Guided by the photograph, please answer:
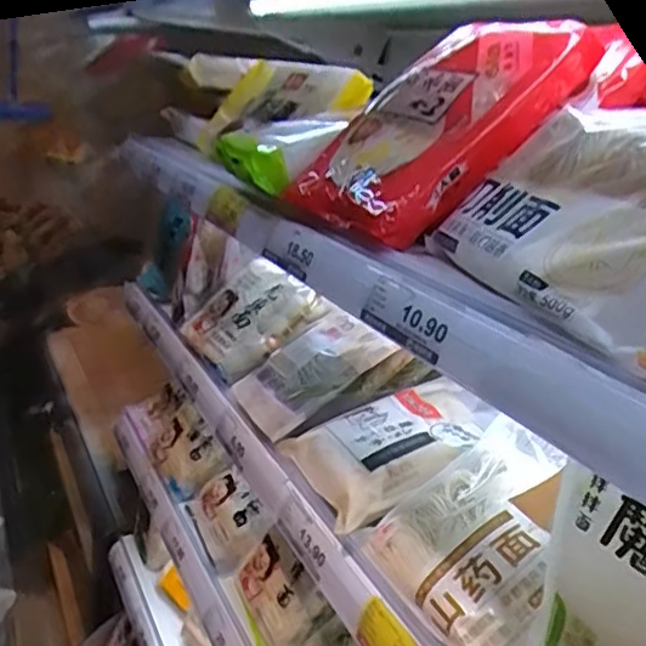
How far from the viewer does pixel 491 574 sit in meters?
0.477

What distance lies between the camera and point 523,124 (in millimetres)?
525

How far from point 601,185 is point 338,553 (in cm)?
35.4

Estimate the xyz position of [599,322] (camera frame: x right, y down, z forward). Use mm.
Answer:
(138, 0, 345)

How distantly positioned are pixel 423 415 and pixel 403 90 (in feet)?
0.956

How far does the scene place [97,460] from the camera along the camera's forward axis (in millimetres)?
1542

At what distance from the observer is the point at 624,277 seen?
349 millimetres

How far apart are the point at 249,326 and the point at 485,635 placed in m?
0.479

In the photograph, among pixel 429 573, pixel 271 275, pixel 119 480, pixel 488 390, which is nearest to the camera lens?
pixel 488 390

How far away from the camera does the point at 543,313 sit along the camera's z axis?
36.6 centimetres

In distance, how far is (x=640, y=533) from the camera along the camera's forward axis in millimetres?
364

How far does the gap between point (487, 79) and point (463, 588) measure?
1.224 ft

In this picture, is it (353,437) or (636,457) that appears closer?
(636,457)

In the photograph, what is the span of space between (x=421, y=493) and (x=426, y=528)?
40mm

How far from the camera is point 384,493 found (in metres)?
0.586

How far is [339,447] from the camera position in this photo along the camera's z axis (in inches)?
24.70

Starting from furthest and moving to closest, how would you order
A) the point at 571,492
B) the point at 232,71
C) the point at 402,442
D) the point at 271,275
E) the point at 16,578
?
the point at 16,578 → the point at 232,71 → the point at 271,275 → the point at 402,442 → the point at 571,492

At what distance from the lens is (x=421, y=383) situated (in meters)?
0.743

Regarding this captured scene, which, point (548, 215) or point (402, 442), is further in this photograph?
point (402, 442)

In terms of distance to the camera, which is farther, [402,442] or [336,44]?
[336,44]

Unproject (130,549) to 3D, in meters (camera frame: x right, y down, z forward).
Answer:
(-0.354, 0.417, 1.275)

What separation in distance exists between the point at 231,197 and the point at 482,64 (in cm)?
27.1

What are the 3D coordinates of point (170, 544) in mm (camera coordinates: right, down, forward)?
(-209, 304, 950)
